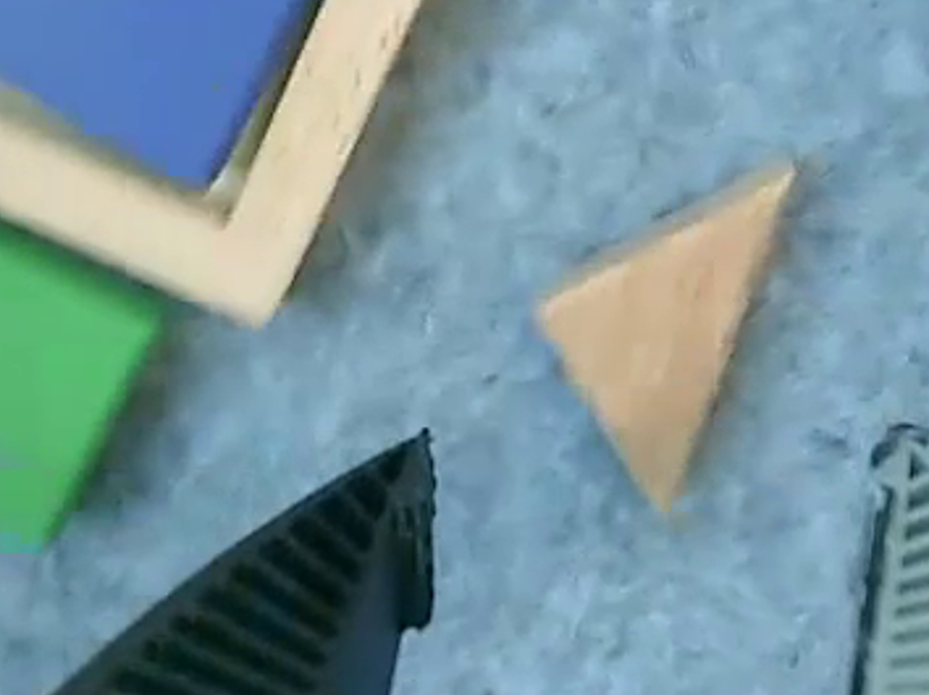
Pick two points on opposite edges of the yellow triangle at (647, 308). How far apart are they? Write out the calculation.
Actual span: about 2.1 cm
Endpoints: (571, 280), (734, 341)
Span in the image = sqrt((734 - 571)^2 + (341 - 280)^2) = 174 px
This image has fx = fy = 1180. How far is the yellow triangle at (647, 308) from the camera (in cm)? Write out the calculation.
Depth = focal length * actual span / span in the image = 1180 * 2.1 / 174 = 14.2 cm
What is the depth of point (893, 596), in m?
0.093
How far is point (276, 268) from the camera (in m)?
0.140
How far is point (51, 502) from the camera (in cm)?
15.2
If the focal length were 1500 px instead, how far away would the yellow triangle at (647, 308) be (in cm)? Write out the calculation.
Depth = focal length * actual span / span in the image = 1500 * 2.1 / 174 = 18.1 cm
